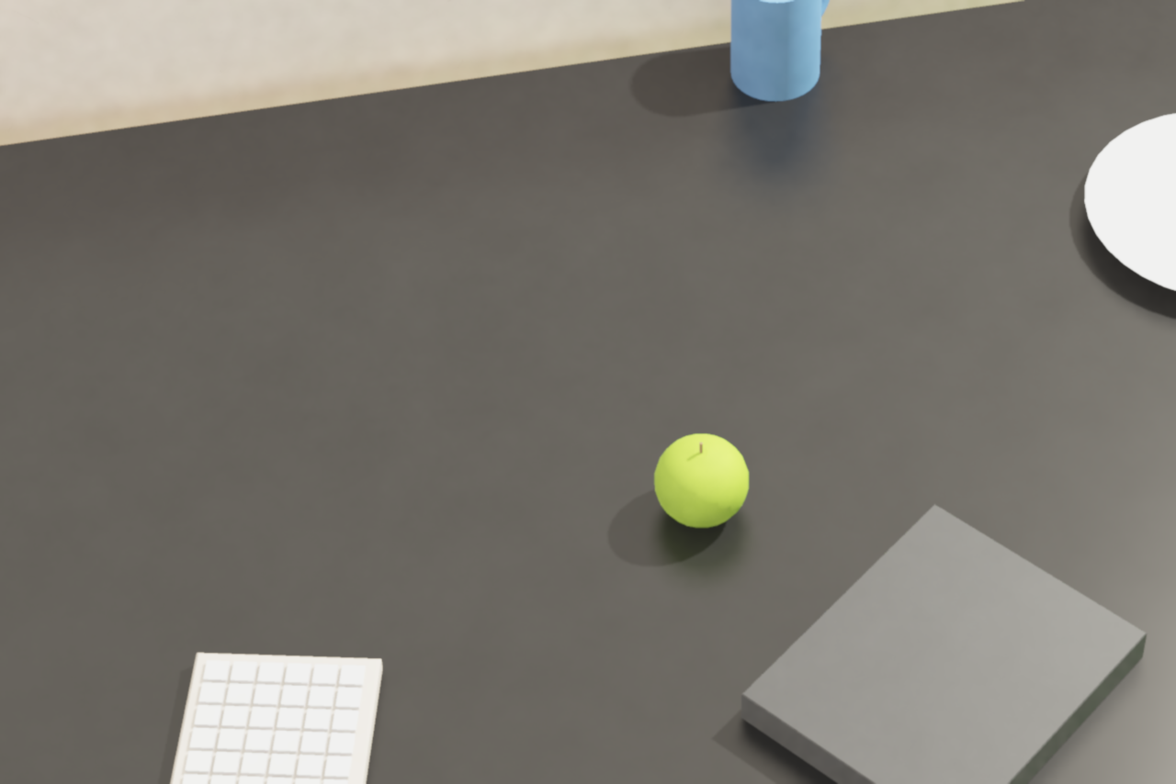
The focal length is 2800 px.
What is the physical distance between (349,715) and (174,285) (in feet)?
1.52

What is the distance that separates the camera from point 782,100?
2.34 m

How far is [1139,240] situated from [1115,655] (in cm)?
42.4

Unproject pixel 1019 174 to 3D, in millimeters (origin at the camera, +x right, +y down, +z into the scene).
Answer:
(349, -176, 2268)

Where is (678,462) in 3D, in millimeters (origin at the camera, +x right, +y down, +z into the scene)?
(65, 50, 1999)

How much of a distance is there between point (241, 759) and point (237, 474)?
26.8 centimetres

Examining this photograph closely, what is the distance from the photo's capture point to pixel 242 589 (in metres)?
2.01

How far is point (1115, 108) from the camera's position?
2.32m

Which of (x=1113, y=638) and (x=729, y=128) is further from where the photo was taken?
(x=729, y=128)

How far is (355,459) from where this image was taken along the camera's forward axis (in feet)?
6.86

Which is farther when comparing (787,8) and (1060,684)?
(787,8)

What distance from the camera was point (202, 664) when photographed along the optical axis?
76.82 inches

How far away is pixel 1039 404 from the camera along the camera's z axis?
2102 mm

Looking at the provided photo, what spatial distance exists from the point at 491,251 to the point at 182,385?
27.1 centimetres

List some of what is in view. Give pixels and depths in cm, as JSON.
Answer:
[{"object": "box", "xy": [944, 666], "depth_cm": 190.8}]

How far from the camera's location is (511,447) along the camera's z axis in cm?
209.3

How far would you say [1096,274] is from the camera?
7.185ft

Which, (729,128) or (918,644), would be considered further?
(729,128)
